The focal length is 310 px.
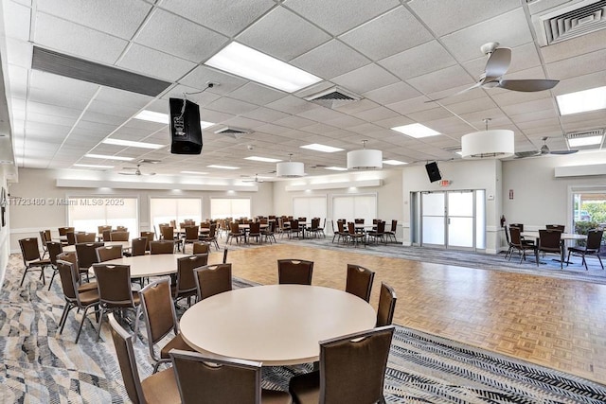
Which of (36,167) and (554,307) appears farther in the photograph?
(36,167)

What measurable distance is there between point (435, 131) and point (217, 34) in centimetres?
489

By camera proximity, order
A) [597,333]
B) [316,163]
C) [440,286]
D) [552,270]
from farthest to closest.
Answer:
[316,163]
[552,270]
[440,286]
[597,333]

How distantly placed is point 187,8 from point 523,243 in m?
9.47

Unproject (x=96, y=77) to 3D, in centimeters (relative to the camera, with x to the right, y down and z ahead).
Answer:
(-223, -135, 332)

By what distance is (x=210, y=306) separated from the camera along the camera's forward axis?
102 inches

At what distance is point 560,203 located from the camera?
9.54 meters

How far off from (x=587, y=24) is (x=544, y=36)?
0.27 meters

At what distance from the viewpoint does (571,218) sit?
370 inches

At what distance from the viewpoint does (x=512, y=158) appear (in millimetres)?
9805

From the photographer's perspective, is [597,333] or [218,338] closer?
[218,338]

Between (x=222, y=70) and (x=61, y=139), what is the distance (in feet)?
16.7

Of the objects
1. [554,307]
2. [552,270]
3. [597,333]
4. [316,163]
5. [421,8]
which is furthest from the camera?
[316,163]

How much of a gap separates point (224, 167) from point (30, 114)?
7108mm

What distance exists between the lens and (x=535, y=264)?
800 centimetres

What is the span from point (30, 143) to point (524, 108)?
31.1ft

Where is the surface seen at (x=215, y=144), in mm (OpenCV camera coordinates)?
(-2036, -1343, 7141)

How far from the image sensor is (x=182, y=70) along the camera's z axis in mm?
3250

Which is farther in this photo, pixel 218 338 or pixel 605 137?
pixel 605 137

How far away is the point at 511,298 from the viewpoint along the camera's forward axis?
16.8 ft

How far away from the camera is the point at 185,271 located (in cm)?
395

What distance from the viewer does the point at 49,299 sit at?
5.32 meters

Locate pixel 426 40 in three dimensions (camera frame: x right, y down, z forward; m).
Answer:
(1.11, -1.46, 2.77)
